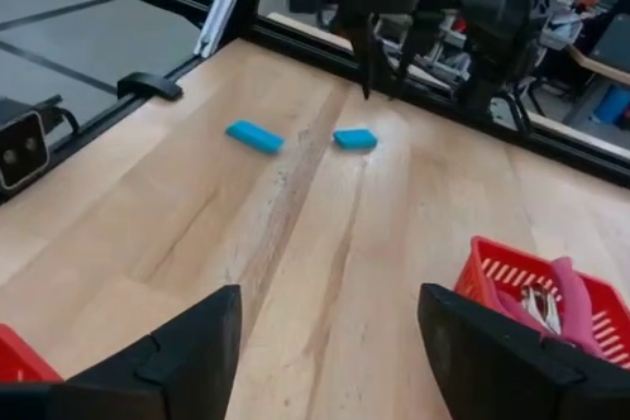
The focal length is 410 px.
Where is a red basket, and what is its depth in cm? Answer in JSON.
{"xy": [511, 270], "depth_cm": 29.3}
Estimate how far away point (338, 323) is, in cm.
27.3
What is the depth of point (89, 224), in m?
0.275
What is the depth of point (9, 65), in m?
1.804
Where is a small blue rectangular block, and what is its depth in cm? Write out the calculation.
Position in the image: (261, 139)
Endpoints: (231, 124), (279, 148)
Size in pixels = √((279 - 231)² + (148 - 124)²) = 54 px
Physical size ≈ 5.3 cm
Depth = focal length × physical size / size in pixels = 410 × 5.3 / 54 = 40.2 cm
